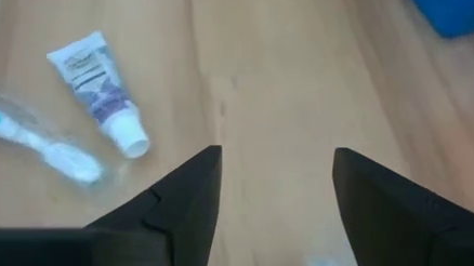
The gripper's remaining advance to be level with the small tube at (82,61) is 12.2 cm.
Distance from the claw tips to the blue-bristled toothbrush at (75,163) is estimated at 12.4 cm.
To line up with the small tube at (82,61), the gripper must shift left.
